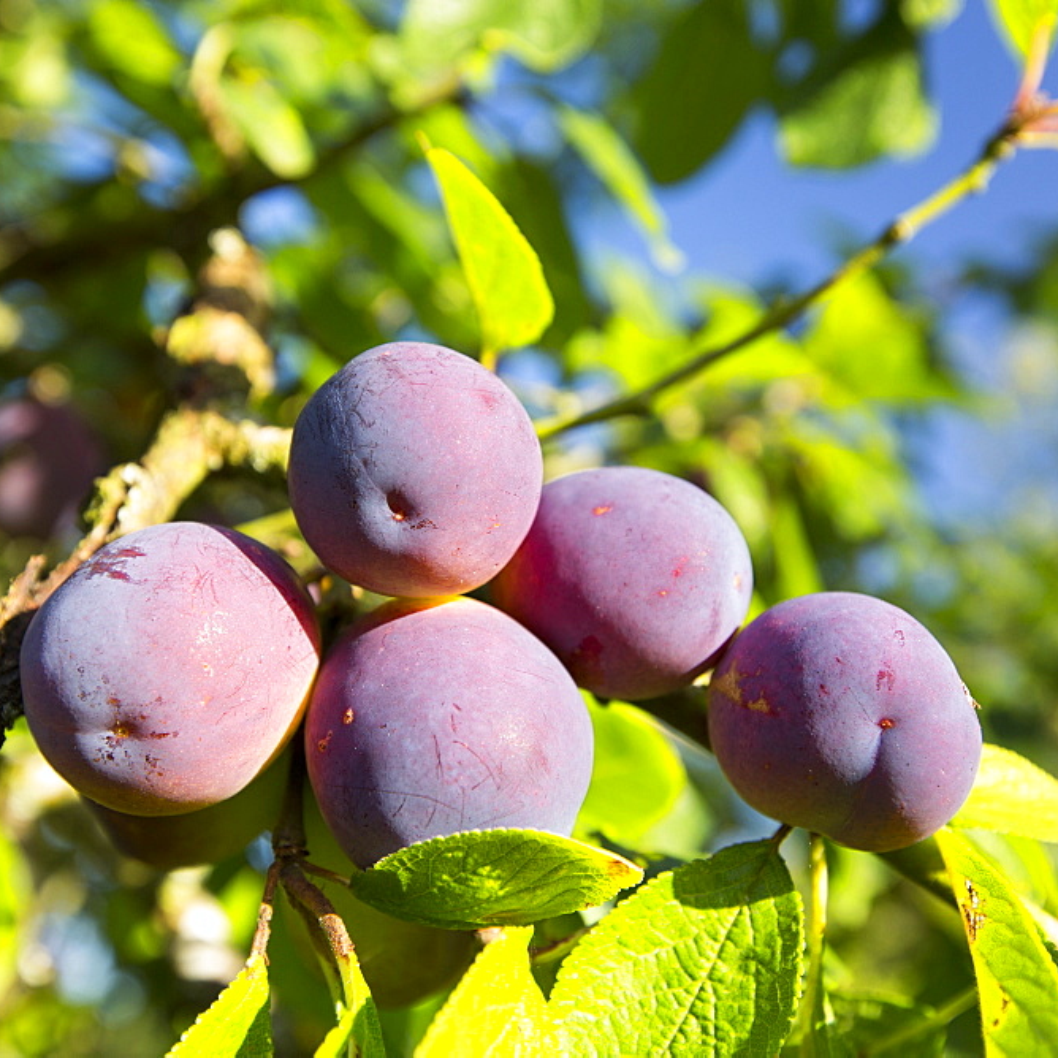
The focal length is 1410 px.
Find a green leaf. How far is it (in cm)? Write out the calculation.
Position in the image: (493, 878)
Edges: (350, 887), (639, 871)
Size in pixels = sqrt((639 - 350)^2 + (887 - 871)^2) = 289 px
Real size ≈ 3.6 cm
Distance = focal length * real size / size in pixels = 1410 * 3.6 / 289 = 17.6 cm
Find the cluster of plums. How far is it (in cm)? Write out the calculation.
Position in the image: (472, 667)
Edges: (37, 620), (955, 675)
Size in pixels = sqrt((955 - 37)^2 + (675 - 620)^2) = 920 px
Real size ≈ 12.6 cm
Distance = focal length * real size / size in pixels = 1410 * 12.6 / 920 = 19.3 cm
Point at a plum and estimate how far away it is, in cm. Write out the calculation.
Position in the image: (170, 667)
Edges: (56, 768), (287, 566)
Size in pixels = sqrt((287 - 56)^2 + (768 - 566)^2) = 307 px
Real size ≈ 4.1 cm
Distance = focal length * real size / size in pixels = 1410 * 4.1 / 307 = 18.8 cm
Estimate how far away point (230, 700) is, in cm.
18.7
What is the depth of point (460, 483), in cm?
19.2
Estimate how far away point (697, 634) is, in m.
0.211
